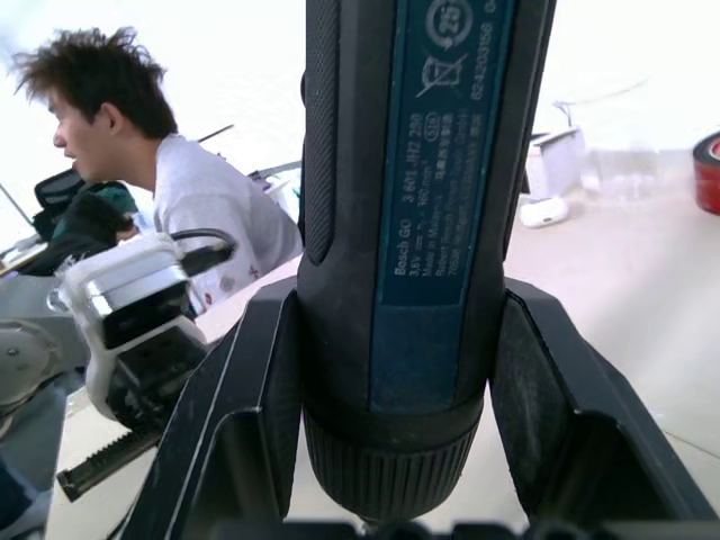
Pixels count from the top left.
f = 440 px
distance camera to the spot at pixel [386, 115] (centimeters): 6.0
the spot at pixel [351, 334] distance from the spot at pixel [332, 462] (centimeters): 3.2
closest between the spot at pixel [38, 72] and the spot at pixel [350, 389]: spot at pixel [350, 389]
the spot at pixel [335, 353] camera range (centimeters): 7.7
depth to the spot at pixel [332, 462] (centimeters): 8.9
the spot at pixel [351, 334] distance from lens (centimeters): 7.5
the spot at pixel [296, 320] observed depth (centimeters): 8.0
